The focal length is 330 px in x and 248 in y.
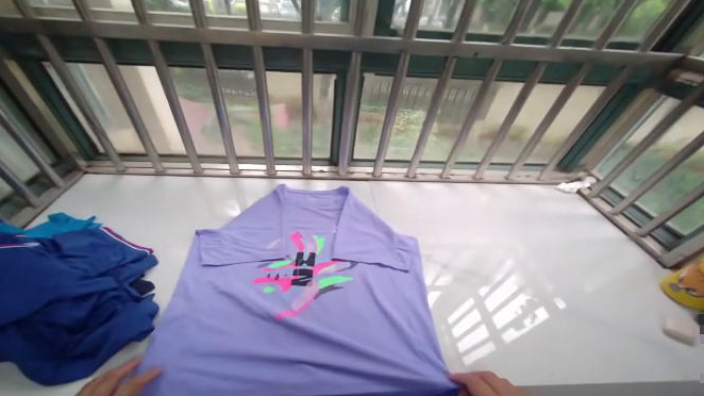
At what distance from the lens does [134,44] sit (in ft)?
2.27

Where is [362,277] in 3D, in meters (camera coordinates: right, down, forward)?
(0.021, 0.212, 0.641)

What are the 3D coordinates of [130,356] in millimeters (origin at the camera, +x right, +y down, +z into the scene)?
(-326, 308, 443)

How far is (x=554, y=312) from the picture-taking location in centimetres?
113.1

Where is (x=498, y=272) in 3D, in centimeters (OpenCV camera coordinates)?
(63.8, 43.6, 143.3)

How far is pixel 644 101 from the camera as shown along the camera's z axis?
882mm

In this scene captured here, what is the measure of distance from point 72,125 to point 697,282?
57.92 inches

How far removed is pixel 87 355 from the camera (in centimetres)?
43.6

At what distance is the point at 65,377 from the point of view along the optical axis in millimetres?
421

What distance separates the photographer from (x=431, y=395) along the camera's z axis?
1.463ft

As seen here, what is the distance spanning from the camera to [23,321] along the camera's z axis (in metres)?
0.42

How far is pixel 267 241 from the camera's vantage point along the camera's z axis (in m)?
0.70

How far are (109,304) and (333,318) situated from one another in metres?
0.36

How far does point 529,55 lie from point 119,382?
104.6 centimetres

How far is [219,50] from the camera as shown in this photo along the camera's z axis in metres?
0.76
